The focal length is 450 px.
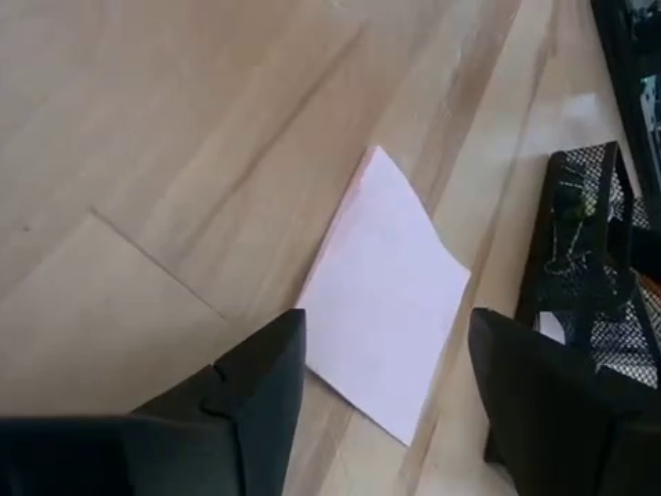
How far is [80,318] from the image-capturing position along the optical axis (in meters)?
0.07

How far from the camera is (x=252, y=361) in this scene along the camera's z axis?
0.08 m

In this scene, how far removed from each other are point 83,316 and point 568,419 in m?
0.07

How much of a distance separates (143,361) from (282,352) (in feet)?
0.08

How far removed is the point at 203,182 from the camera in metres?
0.09

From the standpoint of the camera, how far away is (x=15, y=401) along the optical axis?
63 mm

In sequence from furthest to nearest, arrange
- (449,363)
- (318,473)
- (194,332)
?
(449,363) > (318,473) > (194,332)

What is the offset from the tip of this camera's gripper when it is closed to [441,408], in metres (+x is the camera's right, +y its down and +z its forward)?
(0.023, 0.035, 0.039)

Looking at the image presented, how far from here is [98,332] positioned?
70 millimetres

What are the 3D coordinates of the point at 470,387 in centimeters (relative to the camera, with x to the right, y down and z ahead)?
(5.2, 5.2, 16.3)

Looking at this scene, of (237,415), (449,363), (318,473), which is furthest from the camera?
(449,363)

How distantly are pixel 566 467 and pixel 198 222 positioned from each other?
7.3 cm

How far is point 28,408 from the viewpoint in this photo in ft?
0.21

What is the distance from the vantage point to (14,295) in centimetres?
6.2

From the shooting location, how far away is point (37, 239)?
0.212ft

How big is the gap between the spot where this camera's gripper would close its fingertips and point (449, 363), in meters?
0.06

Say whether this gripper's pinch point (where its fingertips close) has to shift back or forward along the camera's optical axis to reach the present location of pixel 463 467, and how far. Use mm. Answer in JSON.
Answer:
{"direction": "forward", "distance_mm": 48}

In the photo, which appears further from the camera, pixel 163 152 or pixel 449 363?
pixel 449 363

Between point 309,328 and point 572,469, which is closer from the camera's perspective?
point 572,469

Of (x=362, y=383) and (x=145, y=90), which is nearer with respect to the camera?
(x=145, y=90)

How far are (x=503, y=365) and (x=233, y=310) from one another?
0.05 m

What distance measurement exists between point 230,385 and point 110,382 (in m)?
0.02

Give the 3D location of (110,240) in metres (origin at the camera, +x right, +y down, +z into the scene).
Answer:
(-0.035, -0.001, 0.072)

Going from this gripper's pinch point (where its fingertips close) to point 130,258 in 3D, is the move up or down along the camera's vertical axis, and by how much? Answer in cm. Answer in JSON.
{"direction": "up", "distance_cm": 1.7}

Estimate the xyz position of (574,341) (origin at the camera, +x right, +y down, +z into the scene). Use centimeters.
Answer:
(13.0, 4.9, 23.2)

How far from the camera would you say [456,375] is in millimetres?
156
